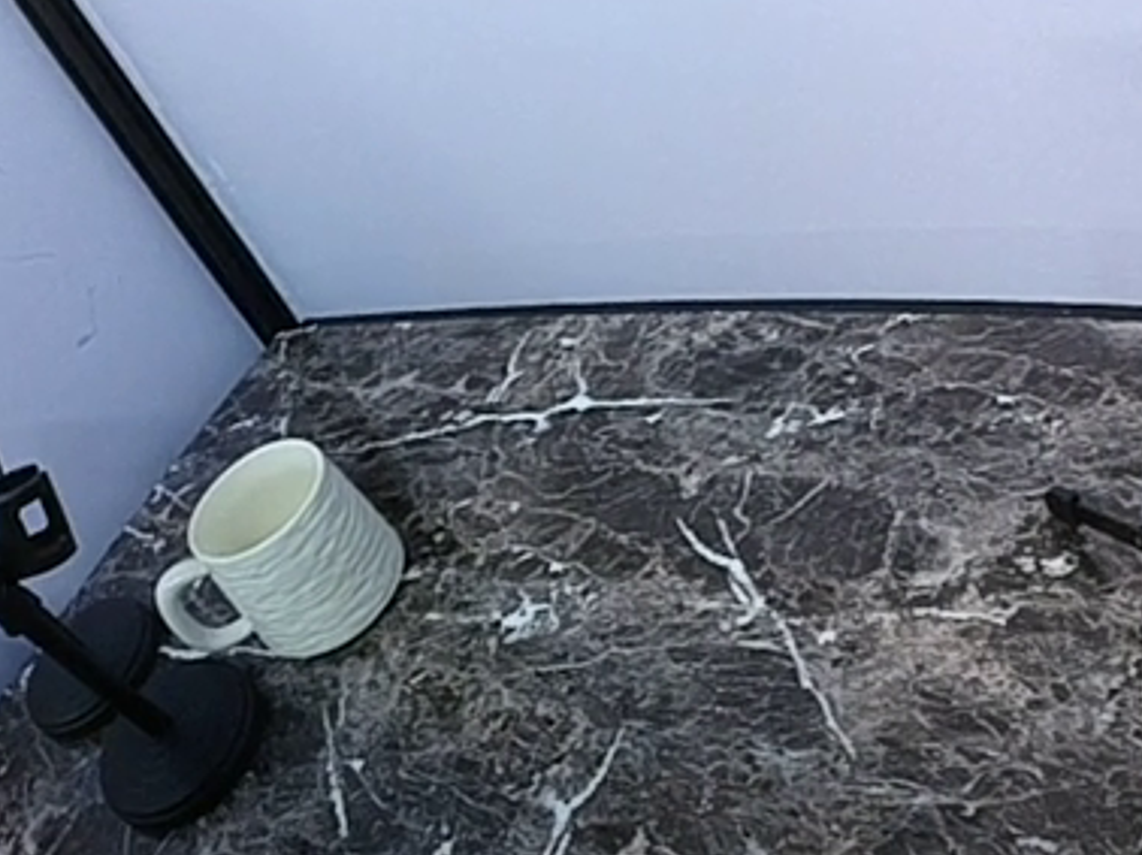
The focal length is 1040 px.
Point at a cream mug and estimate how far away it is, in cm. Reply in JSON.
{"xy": [300, 551], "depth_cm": 53.3}
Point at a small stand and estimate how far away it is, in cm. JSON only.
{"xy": [179, 747], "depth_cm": 55.9}
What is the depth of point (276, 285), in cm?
90.5
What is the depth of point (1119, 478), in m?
0.414
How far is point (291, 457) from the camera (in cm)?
57.7
